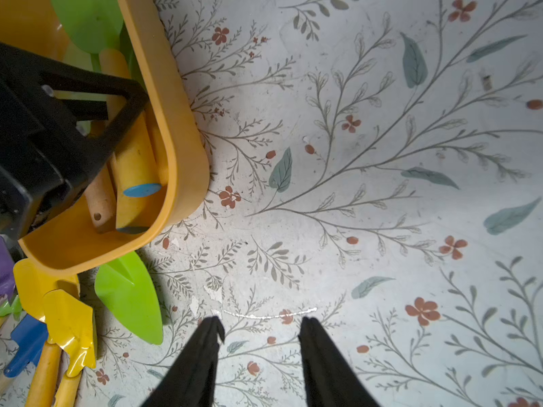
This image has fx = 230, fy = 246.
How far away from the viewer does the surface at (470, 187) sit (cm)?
approximately 15.8 centimetres
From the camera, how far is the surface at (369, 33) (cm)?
approximately 16.5 centimetres
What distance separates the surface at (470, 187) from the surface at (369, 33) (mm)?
approximately 122 millimetres
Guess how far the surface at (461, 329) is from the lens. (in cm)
approximately 16.6 centimetres
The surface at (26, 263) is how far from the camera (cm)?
approximately 22.7 centimetres
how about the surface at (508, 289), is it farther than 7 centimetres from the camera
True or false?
true
